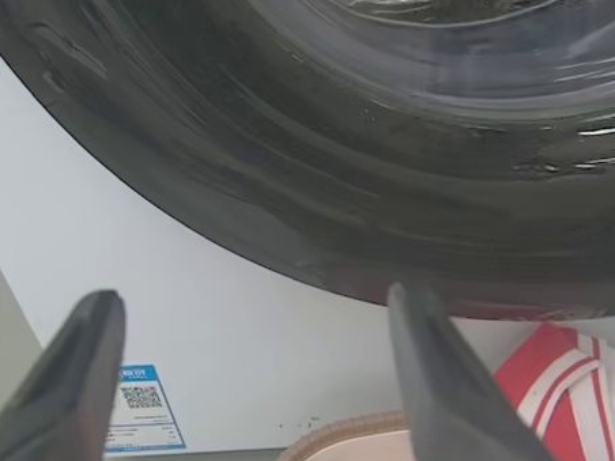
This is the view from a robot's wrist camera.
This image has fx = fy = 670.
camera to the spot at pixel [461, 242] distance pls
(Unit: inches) 13.4 in.
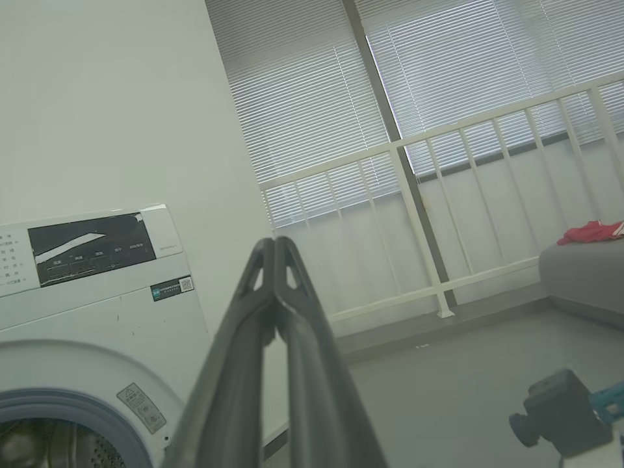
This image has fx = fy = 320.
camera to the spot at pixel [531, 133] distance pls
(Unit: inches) 69.5 in.
